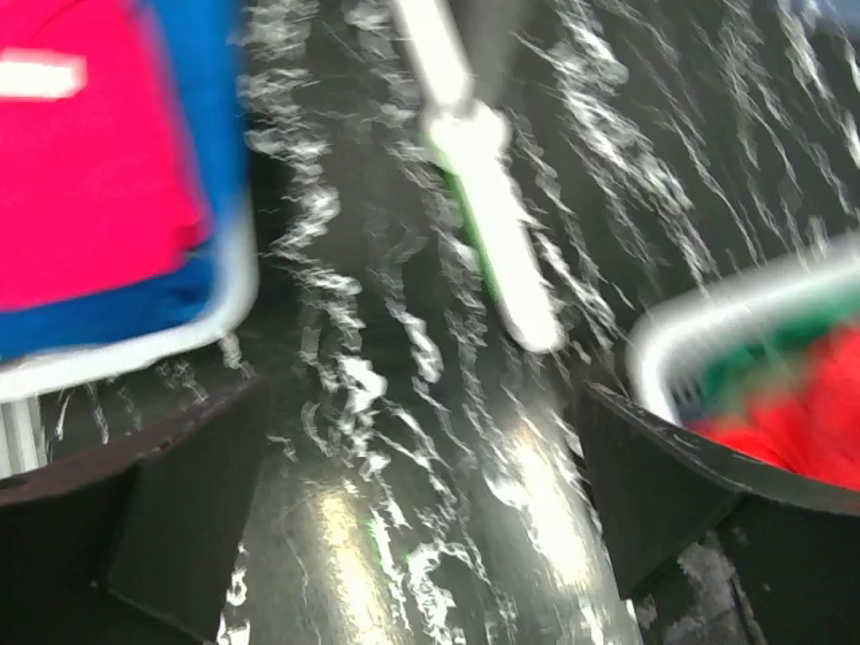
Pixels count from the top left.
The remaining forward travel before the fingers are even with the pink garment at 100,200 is 171 millimetres.
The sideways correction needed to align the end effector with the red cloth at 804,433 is 193 millimetres right.
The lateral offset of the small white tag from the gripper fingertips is 248 millimetres left.
